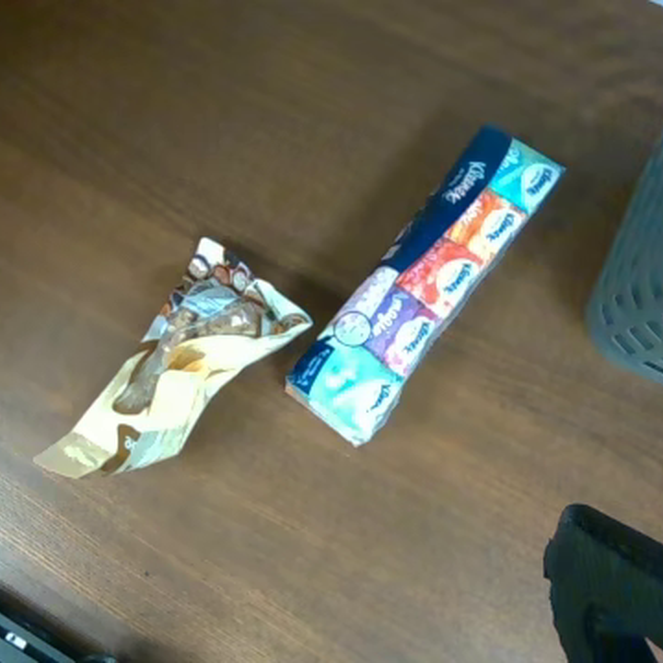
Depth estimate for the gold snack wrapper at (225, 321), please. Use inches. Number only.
17
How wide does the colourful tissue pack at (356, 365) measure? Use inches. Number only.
3
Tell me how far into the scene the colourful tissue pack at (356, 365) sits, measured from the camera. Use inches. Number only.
17
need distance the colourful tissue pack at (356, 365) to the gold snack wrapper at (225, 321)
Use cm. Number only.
10
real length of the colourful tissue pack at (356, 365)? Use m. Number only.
0.27
